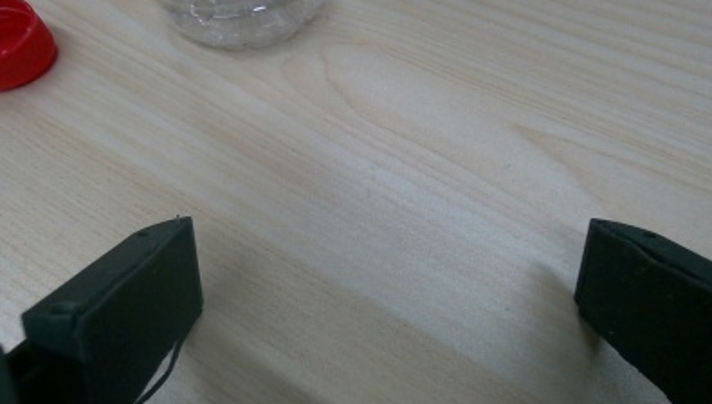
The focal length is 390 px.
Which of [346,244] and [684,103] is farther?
[684,103]

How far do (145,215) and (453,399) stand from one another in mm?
91

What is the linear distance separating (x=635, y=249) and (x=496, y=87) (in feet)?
0.249

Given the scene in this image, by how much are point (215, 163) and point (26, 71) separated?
0.073m

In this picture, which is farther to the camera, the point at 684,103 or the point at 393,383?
the point at 684,103

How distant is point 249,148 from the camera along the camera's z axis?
0.117 meters

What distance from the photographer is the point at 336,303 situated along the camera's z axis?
96 millimetres

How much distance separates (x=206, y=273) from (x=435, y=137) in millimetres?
75

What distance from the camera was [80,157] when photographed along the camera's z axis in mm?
115

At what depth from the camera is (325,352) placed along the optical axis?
0.090 m

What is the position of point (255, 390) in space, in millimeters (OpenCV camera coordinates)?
(-23, 42, 86)

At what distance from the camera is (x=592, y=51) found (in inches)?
5.40

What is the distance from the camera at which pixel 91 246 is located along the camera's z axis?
0.102 meters

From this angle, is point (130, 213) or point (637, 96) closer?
point (130, 213)

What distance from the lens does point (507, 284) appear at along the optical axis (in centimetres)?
9.8

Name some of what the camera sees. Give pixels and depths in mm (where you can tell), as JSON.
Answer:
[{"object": "cap", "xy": [8, 44]}, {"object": "bottle", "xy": [237, 11], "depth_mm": 146}]

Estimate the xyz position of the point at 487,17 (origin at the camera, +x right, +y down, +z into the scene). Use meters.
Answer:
(0.049, -0.068, 0.145)

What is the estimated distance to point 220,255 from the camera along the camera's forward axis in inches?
3.99
